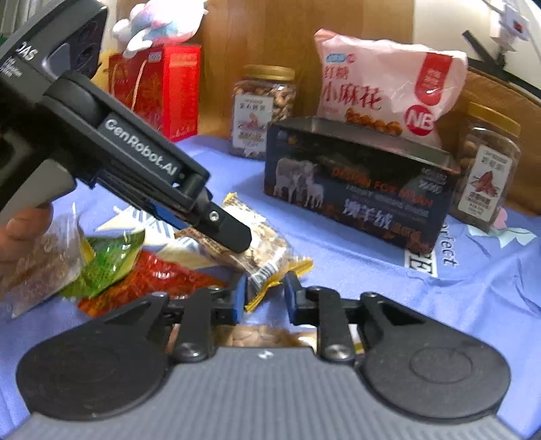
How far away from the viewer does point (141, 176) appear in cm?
8.2

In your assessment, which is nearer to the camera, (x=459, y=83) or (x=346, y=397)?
(x=346, y=397)

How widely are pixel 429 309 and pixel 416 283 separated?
28 millimetres

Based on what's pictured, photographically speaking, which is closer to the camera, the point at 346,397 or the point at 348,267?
the point at 346,397

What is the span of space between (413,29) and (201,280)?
462mm

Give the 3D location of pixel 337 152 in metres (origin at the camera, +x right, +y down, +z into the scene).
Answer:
(0.068, -0.063, 0.227)

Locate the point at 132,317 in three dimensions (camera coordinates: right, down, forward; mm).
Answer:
(-45, 33, 73)

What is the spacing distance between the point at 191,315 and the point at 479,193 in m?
0.37

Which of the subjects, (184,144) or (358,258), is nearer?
(358,258)

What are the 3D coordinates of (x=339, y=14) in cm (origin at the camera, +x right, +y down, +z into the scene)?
(12.4, -34.1, 30.4)

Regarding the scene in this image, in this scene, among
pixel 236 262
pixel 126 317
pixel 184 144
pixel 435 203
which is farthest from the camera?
pixel 184 144

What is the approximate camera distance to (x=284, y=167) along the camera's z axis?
0.881 feet

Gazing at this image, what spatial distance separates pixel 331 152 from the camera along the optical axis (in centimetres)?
23.0

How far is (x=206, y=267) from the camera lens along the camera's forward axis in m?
0.18

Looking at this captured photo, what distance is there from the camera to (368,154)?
0.689ft

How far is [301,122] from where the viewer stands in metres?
0.29

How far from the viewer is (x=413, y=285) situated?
6.78 inches

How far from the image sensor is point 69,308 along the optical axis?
0.432 feet

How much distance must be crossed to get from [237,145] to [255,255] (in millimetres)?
299

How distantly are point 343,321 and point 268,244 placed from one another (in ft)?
0.30

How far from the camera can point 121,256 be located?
16.3 centimetres

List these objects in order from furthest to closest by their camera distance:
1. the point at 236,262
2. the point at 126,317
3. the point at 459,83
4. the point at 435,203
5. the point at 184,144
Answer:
the point at 184,144 → the point at 459,83 → the point at 435,203 → the point at 236,262 → the point at 126,317

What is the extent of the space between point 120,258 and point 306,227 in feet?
0.55
